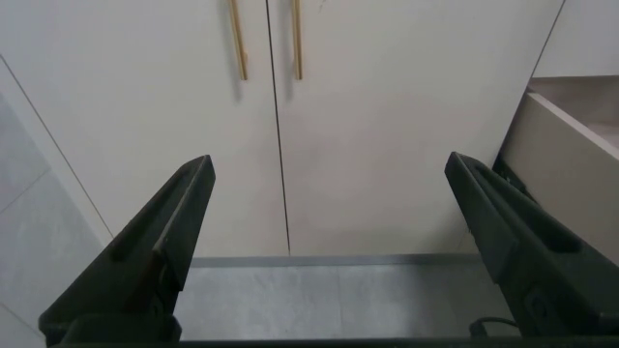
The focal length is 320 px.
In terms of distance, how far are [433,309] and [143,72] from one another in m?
0.75

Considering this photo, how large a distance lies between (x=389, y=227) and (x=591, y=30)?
18.05 inches

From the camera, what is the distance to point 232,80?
471 millimetres

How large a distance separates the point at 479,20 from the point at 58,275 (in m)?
0.82

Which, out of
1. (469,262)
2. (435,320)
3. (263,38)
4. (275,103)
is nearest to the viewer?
(263,38)

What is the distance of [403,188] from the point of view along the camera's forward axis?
61.5cm

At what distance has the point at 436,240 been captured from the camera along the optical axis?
717mm

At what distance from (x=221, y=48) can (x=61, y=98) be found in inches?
10.58

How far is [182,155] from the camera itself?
0.55 m

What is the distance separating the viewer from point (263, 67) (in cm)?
46.0

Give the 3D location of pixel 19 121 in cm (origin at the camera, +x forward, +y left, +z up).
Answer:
(50.5, 46.4, 9.4)

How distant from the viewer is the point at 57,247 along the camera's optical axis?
58.4 cm

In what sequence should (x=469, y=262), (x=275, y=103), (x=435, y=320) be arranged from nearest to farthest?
(x=275, y=103)
(x=435, y=320)
(x=469, y=262)

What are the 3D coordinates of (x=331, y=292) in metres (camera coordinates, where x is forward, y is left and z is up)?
(0.768, -0.058, -0.276)

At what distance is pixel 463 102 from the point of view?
1.657ft

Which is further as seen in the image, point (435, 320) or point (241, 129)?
point (435, 320)

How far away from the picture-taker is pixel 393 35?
43.6 centimetres

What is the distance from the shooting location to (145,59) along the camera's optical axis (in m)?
0.45

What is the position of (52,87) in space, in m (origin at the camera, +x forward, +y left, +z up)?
(0.471, 0.384, 0.138)

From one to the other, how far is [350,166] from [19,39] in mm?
524

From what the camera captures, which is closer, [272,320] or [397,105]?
[397,105]

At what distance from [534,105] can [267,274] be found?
670 mm

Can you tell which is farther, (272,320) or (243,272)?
(243,272)
